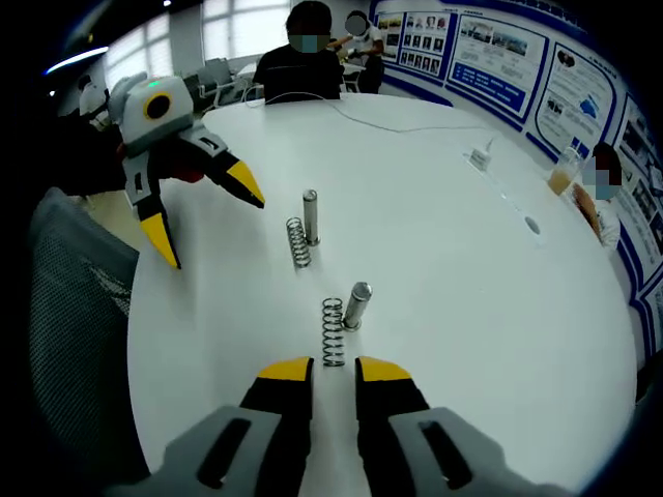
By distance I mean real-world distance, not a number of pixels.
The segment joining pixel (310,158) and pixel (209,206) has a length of 0.162 m.
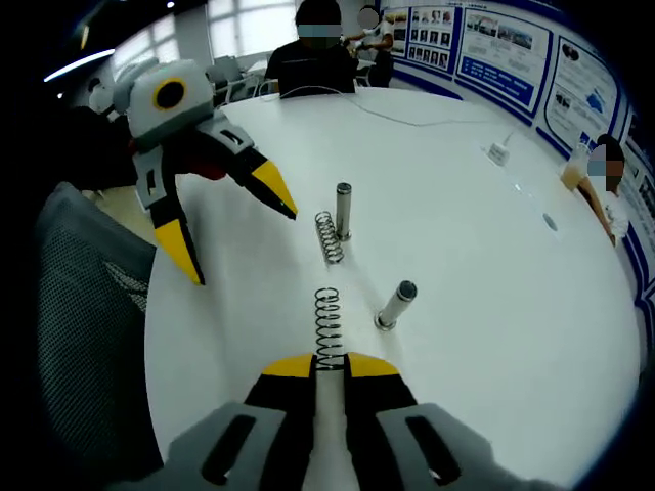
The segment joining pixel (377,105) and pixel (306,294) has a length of 0.512 m.
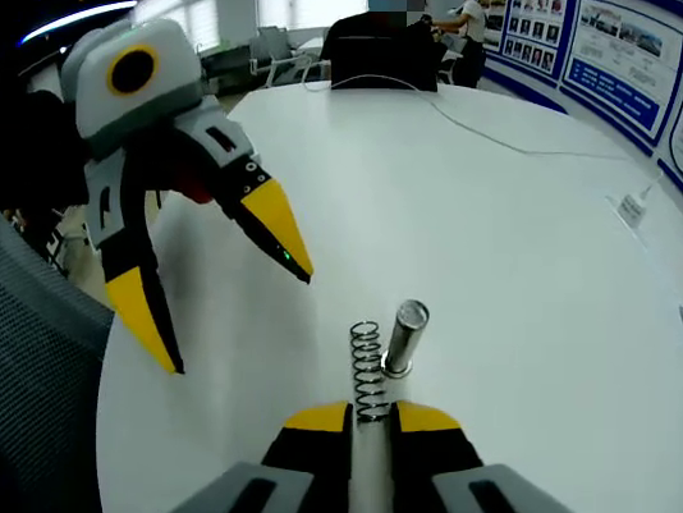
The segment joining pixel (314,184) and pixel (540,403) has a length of 0.246 m.
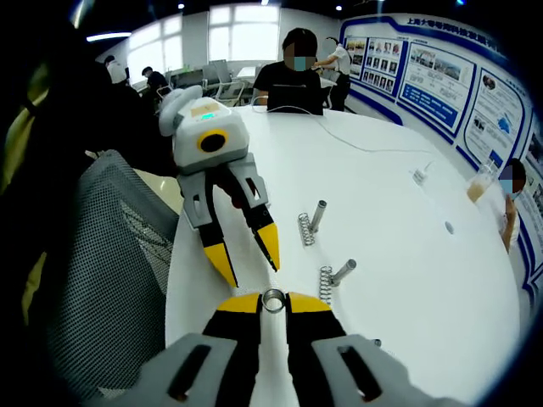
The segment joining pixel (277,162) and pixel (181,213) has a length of 0.227 m.
